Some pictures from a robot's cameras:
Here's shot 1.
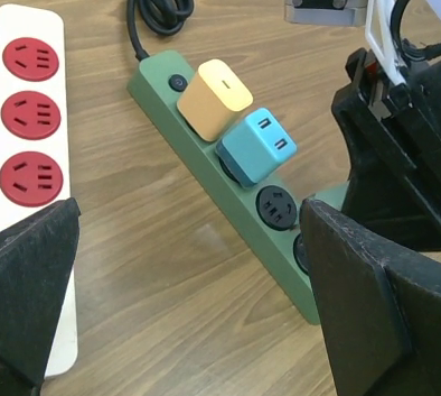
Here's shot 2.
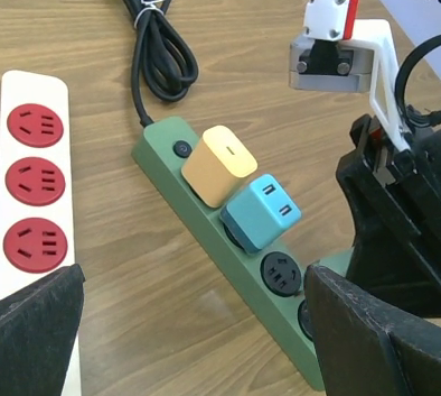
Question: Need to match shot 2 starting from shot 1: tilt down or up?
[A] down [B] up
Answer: [B]

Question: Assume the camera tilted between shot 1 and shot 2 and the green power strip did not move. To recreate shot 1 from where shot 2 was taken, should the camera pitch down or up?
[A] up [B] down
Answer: [B]

